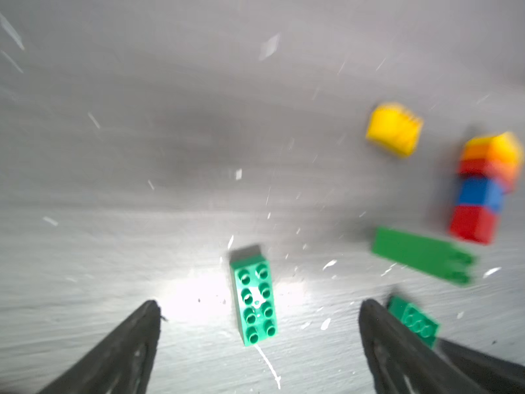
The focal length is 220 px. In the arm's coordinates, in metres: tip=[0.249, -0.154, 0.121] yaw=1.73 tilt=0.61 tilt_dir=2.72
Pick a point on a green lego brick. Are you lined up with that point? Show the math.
Green lego brick: at (251, 275)
Going straight down, the gripper lands at: (213, 255)
Offset right in the image ≈ 0.028 m
Offset up in the image ≈ -0.015 m
Image right, in the arm's axes = (cos(yaw), sin(yaw)) = (cos(1.73), sin(1.73)) = (-0.159, 0.987)
Image up, in the arm's axes = (-sin(yaw), cos(yaw)) = (-0.987, -0.159)
Move = offset right × image right + offset up × image up = 0.028 × (-0.159, 0.987) + (-0.015) × (-0.987, -0.159) = (0.010, 0.030) m
Goal = tip + move = (0.249, -0.154) + (0.010, 0.030) = (0.259, -0.124) m
Distance to move = √(0.010² + 0.030²) = 0.032 m
Lined up (within 0.02 m)? 0.032 ≥ 0.02, so no
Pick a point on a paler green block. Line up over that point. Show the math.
Paler green block: at (421, 324)
Going straight down, the gripper lands at: (213, 255)
Offset right in the image ≈ 0.228 m
Offset up in the image ≈ -0.089 m
Image right, in the arm's axes = (cos(yaw), sin(yaw)) = (cos(1.73), sin(1.73)) = (-0.159, 0.987)
Image up, in the arm's axes = (-sin(yaw), cos(yaw)) = (-0.987, -0.159)
Move = offset right × image right + offset up × image up = 0.228 × (-0.159, 0.987) + (-0.089) × (-0.987, -0.159) = (0.052, 0.239) m
Goal = tip + move = (0.249, -0.154) + (0.052, 0.239) = (0.301, 0.085) m
Distance to move = √(0.052² + 0.239²) = 0.245 m
Lined up before the move (within 0.02 m)? 0.245 ≥ 0.02, so no
